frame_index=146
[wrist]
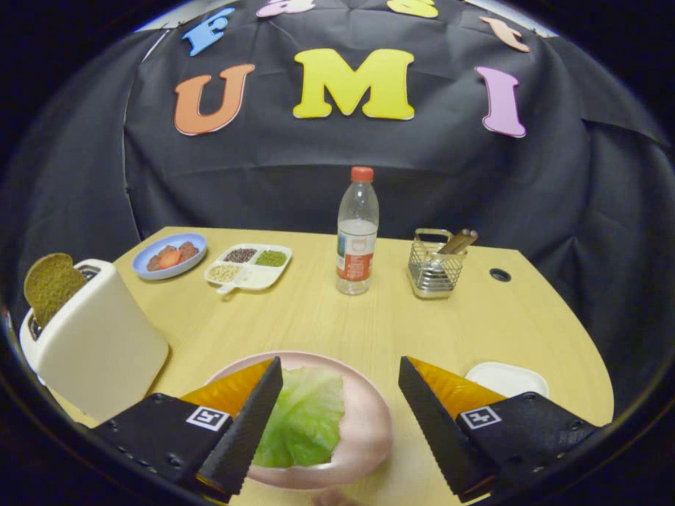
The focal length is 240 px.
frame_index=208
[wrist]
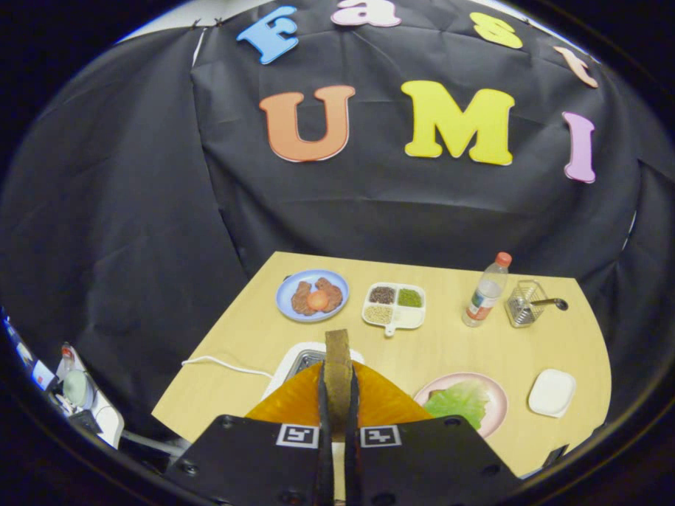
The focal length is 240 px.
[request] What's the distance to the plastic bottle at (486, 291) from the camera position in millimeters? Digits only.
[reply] 434
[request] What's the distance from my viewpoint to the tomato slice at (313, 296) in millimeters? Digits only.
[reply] 619
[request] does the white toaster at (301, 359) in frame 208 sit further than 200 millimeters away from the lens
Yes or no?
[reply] Yes
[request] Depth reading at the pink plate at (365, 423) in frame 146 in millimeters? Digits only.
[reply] 179
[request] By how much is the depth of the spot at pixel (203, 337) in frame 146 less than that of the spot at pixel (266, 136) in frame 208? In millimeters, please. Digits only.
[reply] 406
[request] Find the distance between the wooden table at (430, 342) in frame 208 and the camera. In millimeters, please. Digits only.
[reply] 490
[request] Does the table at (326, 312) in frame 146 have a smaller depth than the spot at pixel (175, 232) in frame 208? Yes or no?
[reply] Yes
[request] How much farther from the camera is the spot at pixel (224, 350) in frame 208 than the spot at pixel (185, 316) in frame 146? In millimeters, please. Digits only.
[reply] 166
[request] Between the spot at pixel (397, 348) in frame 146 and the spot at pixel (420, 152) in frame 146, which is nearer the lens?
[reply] spot at pixel (397, 348) in frame 146
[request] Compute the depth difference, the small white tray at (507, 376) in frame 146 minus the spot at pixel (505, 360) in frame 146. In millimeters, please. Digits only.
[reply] -32
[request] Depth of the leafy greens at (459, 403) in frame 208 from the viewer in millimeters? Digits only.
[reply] 316
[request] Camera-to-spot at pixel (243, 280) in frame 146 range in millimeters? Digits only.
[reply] 412
